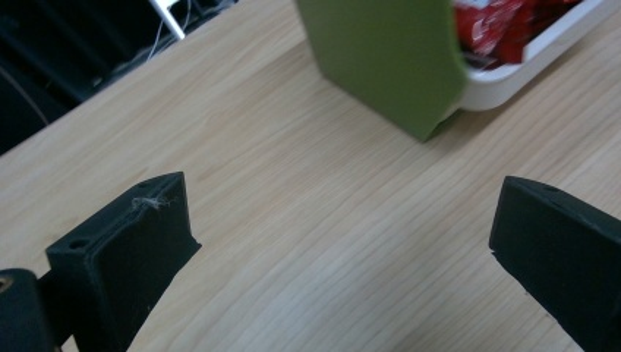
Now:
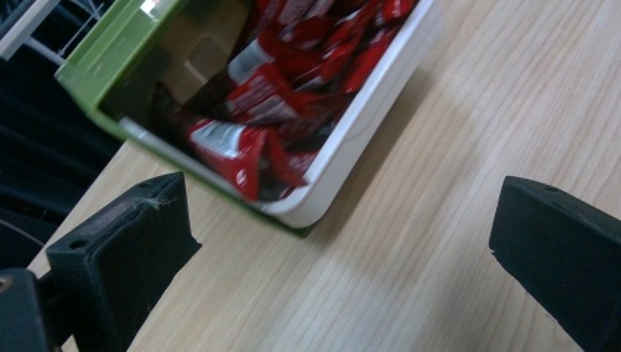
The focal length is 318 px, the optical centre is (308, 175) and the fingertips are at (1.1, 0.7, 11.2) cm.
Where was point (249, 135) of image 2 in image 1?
out of view
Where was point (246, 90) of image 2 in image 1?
out of view
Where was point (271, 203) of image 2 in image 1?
[474, 69]
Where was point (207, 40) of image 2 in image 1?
out of view
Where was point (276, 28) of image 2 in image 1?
out of view
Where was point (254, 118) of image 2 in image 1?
out of view
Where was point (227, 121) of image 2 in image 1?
out of view
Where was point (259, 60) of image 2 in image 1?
out of view
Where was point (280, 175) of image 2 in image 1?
[501, 42]
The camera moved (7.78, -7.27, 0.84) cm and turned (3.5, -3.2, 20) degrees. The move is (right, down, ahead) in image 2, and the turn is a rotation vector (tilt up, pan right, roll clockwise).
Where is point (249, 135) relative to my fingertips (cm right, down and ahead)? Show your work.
In image 1: out of view, so can't triangulate
Depth by eye: about 11.8 cm
Right of the camera = (x - centre x) * depth / focal length = (249 - 308) * 11.8 / 318 = -2.2 cm
Down from the camera = (y - centre y) * depth / focal length = (135 - 175) * 11.8 / 318 = -1.5 cm
Offset = (right, down, depth) - fingertips = (-2.2, -1.5, 11.8) - (1.1, 0.7, 11.2) = (-3.3, -2.2, 0.6) cm
Between the fingers? no
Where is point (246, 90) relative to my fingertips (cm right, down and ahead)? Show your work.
In image 1: out of view, so can't triangulate
Depth by eye: about 13.7 cm
Right of the camera = (x - centre x) * depth / focal length = (246 - 308) * 13.7 / 318 = -2.7 cm
Down from the camera = (y - centre y) * depth / focal length = (90 - 175) * 13.7 / 318 = -3.7 cm
Offset = (right, down, depth) - fingertips = (-2.7, -3.7, 13.7) - (1.1, 0.7, 11.2) = (-3.8, -4.4, 2.5) cm
Between the fingers? no
